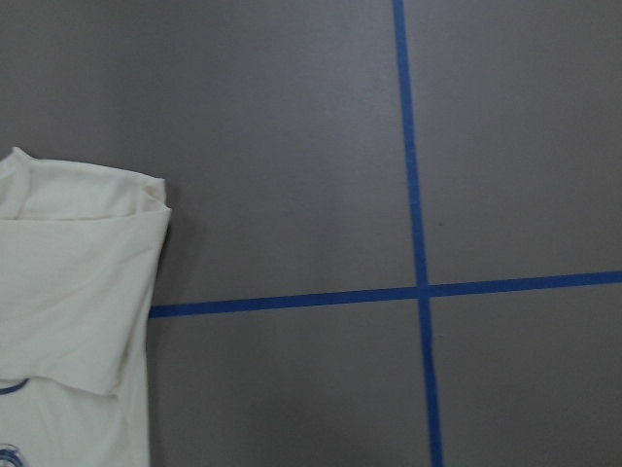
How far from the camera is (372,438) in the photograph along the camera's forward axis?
0.368m

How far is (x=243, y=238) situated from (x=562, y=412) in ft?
0.993

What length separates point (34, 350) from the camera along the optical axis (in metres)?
0.379

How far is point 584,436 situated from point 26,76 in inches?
22.94

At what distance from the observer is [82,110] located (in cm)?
41.2

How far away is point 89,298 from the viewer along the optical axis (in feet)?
1.272

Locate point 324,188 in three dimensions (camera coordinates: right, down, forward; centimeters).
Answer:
(1.1, -3.9, 39.8)

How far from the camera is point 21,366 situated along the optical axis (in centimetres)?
37.5

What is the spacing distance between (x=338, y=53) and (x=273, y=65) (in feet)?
0.201

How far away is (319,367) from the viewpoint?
377mm

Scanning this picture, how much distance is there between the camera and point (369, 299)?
15.11 inches

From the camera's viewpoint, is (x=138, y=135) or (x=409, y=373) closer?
(x=409, y=373)

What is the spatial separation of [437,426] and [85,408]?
0.293 meters

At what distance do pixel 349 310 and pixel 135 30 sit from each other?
32.6 centimetres

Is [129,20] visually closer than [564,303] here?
No

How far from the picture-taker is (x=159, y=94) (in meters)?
0.413

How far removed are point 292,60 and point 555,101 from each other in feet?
0.794

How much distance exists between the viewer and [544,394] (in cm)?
37.1

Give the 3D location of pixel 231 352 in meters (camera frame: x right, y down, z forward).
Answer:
(-0.068, 0.102, 0.380)

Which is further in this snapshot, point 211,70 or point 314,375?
point 211,70

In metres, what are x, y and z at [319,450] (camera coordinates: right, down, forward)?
(0.006, 0.179, 0.368)
